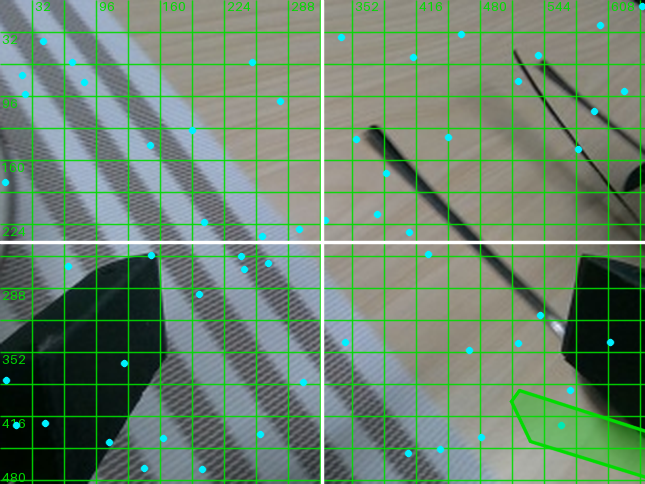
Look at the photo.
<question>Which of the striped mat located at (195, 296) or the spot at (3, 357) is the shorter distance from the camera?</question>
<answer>the spot at (3, 357)</answer>
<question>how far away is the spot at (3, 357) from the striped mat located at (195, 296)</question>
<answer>3.9 inches</answer>
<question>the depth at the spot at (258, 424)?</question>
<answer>5.4 inches</answer>
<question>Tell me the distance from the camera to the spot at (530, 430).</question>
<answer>6.3 inches</answer>
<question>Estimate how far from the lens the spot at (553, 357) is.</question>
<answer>7.2 inches</answer>
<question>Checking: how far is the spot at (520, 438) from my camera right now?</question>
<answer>6.2 inches</answer>
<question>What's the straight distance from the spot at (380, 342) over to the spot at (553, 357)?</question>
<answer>3.0 inches</answer>
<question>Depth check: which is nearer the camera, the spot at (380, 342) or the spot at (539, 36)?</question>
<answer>the spot at (380, 342)</answer>
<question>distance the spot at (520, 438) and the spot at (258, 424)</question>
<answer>3.6 inches</answer>
